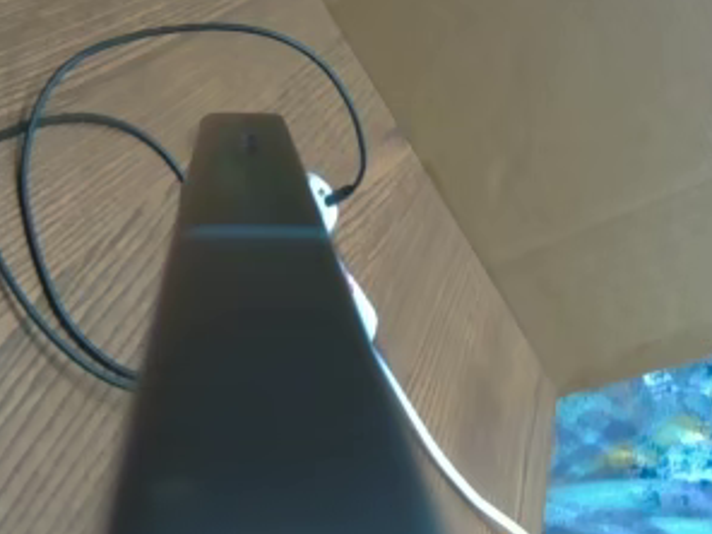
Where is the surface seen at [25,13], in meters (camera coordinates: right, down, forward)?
(-0.218, -0.168, 0.498)

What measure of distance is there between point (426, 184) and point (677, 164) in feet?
0.885

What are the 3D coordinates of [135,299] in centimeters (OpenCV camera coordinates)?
(-14.0, 2.0, 48.3)

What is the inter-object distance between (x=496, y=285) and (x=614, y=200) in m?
0.175

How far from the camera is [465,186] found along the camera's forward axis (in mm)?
994

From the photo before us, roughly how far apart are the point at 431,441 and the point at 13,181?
1.488ft

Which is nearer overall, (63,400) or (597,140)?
(63,400)

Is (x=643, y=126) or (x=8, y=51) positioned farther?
(x=643, y=126)

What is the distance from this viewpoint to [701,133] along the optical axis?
2.946 ft

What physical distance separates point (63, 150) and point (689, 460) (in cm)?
93.6

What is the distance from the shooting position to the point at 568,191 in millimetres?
965

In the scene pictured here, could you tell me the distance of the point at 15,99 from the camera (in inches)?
18.13

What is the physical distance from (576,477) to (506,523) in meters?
0.408

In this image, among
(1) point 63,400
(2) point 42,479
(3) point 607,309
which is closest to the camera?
(2) point 42,479

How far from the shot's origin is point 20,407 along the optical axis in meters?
0.380

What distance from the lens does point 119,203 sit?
0.504 m

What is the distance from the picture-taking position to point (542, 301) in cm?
104.2

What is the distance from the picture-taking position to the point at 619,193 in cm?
95.0

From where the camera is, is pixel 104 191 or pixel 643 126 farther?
pixel 643 126

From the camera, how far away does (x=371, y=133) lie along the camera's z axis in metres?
0.891

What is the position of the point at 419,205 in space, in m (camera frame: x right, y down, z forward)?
(0.070, -0.070, 0.928)

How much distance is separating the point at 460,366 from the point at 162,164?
427 millimetres

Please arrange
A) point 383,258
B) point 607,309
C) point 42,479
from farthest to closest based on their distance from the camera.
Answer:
point 607,309 > point 383,258 > point 42,479
